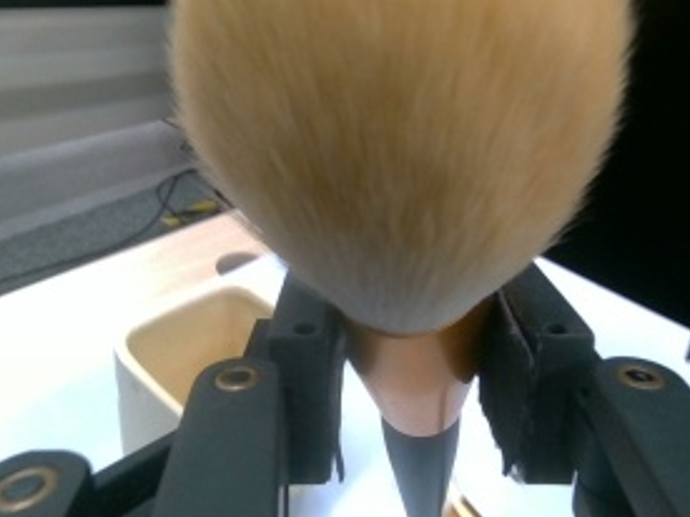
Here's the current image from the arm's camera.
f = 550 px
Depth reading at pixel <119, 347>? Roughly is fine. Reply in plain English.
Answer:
The distance from the camera to pixel <119, 347> comes out to 24 centimetres.
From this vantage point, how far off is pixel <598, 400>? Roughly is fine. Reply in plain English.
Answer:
The camera depth at pixel <598, 400> is 7 centimetres.
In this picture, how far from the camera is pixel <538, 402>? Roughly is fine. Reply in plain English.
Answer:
The camera is separated from pixel <538, 402> by 8 centimetres.
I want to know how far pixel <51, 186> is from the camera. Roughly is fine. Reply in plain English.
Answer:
Pixel <51, 186> sits 166 centimetres from the camera.
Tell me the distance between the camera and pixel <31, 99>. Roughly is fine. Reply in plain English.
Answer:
In this image, the depth of pixel <31, 99> is roughly 136 centimetres.
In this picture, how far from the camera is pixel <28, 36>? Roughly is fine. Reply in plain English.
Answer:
The range from the camera to pixel <28, 36> is 129 centimetres.
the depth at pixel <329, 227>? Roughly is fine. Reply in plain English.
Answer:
Looking through the camera, pixel <329, 227> is about 6 centimetres away.
